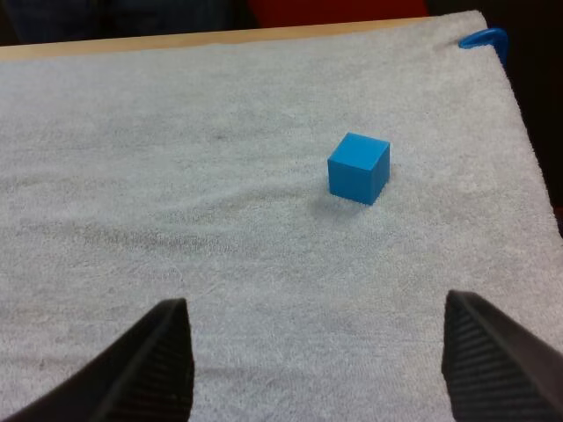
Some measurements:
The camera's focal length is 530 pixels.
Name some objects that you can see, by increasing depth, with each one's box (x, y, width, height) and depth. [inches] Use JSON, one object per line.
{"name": "blue cube", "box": [328, 133, 62, 72], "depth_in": 16.8}
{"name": "white towel", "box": [0, 12, 563, 410], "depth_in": 19.9}
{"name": "blue plastic clamp", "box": [458, 28, 50, 39], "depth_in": 23.8}

